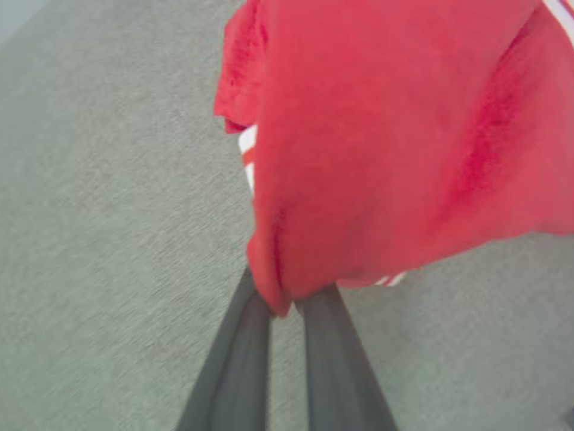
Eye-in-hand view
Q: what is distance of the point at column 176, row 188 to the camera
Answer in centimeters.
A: ~18.7 cm
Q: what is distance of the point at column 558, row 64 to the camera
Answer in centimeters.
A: ~13.5 cm
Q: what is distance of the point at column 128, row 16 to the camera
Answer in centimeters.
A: ~22.1 cm
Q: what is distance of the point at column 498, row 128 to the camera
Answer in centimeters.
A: ~13.7 cm
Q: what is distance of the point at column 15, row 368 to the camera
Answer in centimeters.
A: ~20.0 cm
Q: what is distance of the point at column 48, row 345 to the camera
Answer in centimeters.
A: ~19.5 cm
